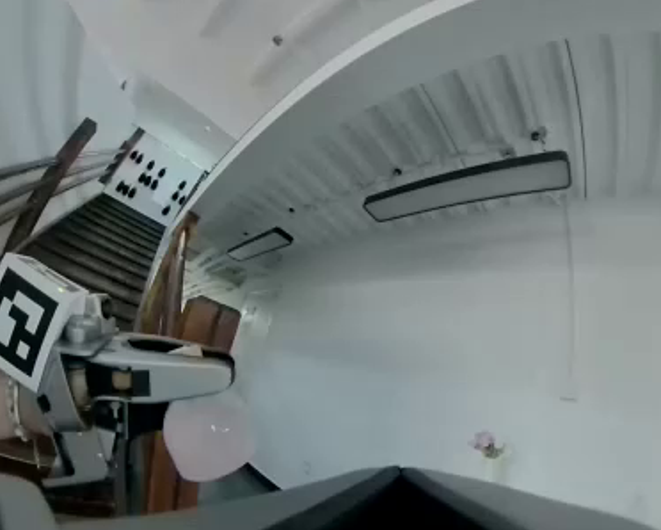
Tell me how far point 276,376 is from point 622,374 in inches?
111.74

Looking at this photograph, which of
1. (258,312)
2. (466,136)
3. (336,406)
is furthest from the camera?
(258,312)

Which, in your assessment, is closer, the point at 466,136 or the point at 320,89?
the point at 320,89

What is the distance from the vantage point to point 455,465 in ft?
3.516

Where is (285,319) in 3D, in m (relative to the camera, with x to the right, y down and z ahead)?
(-0.518, 0.589, 3.013)

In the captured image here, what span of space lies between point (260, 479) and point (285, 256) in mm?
2695

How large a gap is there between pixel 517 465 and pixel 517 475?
0.185 ft

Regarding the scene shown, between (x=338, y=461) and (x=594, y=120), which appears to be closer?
(x=594, y=120)

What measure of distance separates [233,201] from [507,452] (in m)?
3.152

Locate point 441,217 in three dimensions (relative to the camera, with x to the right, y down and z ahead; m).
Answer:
(0.887, -0.417, 2.106)

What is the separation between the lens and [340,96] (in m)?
1.255

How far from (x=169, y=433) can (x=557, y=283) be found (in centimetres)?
173.6

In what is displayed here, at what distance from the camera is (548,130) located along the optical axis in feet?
3.676

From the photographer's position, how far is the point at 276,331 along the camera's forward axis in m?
3.035

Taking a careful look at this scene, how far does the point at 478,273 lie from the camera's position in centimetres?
160.4

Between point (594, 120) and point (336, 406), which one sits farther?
point (336, 406)

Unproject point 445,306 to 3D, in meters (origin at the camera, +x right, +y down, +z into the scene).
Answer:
(0.759, 0.261, 1.661)

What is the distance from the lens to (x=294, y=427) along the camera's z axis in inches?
83.03

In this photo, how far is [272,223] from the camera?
3087mm

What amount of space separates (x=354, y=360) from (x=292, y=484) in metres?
1.222

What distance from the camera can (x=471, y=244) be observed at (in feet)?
5.790

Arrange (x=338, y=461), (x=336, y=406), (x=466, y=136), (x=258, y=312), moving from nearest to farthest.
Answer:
(x=466, y=136)
(x=338, y=461)
(x=336, y=406)
(x=258, y=312)

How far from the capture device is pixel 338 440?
1716 mm
